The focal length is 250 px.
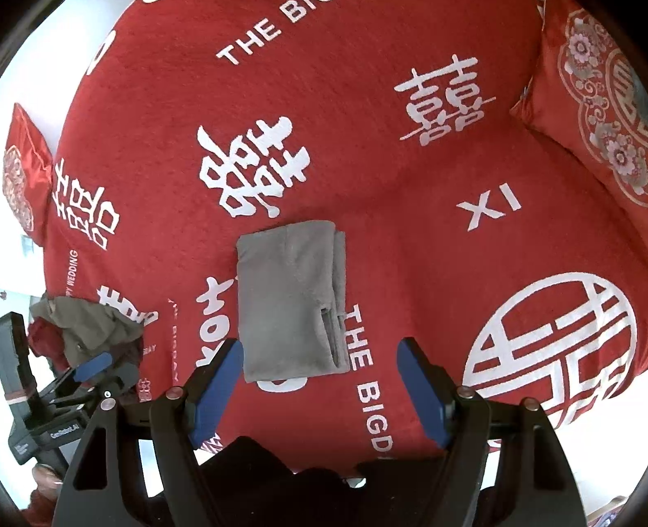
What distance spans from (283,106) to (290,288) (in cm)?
29.2

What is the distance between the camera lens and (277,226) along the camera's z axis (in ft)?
1.636

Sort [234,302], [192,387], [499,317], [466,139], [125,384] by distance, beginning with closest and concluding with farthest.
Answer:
[192,387]
[125,384]
[499,317]
[466,139]
[234,302]

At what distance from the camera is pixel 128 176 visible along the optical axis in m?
0.358

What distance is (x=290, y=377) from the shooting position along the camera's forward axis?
1.262ft

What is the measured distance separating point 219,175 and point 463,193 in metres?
0.410

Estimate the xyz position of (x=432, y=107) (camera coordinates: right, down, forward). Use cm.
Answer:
(16.7, -24.3, 30.9)

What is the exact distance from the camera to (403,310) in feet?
1.235

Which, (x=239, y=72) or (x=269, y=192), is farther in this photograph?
(x=269, y=192)

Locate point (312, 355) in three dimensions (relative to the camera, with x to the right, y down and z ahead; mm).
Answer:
(-17, 138, 360)

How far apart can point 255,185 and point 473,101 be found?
1.306 ft

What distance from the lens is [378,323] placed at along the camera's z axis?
380mm

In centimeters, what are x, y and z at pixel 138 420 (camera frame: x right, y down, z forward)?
(-6.6, 5.5, 5.7)

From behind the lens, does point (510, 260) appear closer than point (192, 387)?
No

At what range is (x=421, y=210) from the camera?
1.300 feet

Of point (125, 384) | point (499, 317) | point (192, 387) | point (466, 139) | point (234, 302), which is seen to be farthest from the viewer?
point (234, 302)

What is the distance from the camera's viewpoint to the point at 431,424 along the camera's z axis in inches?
2.73

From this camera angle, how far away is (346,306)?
40.9 cm

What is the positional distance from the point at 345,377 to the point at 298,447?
0.587 ft

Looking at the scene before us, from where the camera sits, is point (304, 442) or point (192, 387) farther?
point (304, 442)

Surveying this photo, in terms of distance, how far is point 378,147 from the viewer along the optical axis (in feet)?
1.221

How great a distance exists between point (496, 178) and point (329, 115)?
282mm

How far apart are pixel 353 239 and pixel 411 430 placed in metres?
0.339
